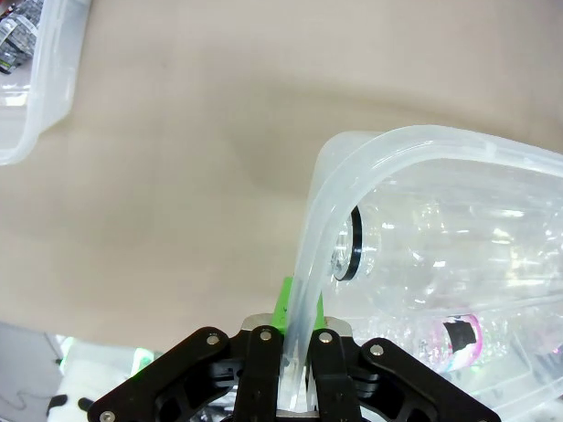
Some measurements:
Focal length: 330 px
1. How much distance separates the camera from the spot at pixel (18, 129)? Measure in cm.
about 25.5 cm
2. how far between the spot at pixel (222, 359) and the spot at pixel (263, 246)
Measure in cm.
about 23.5 cm
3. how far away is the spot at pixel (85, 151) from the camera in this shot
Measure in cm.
about 27.5 cm
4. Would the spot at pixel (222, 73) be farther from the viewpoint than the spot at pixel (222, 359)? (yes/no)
yes
